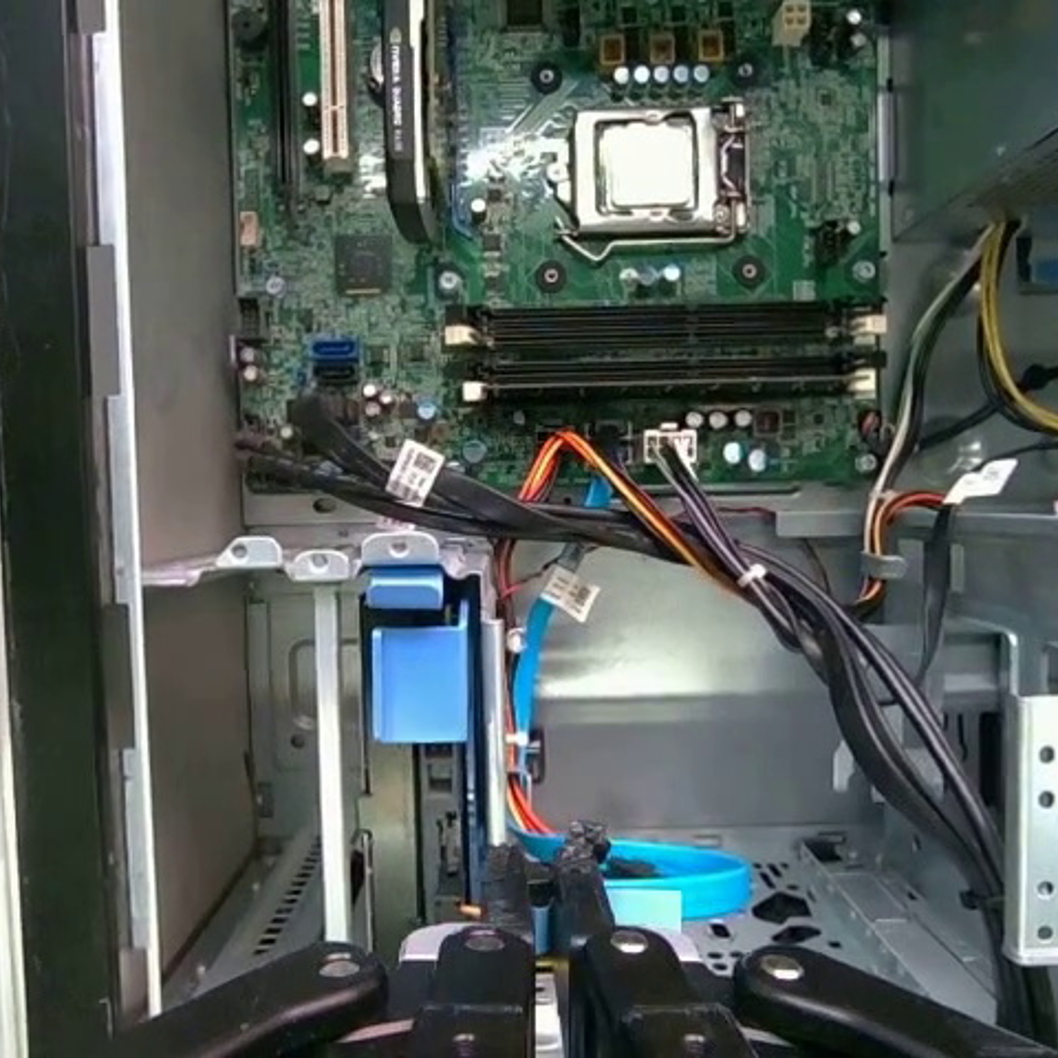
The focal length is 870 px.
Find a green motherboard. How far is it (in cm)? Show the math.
Pixel: (646, 252)
Edges: (239, 243), (880, 243)
Size in pixels = 880 − 239 = 641 px
Real size ≈ 24.2 cm
Distance from the camera = focal length × real size / size in pixels = 870 × 24.2 / 641 = 32.8 cm
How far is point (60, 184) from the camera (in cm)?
17.5
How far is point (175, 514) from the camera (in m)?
0.259
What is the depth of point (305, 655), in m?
0.352
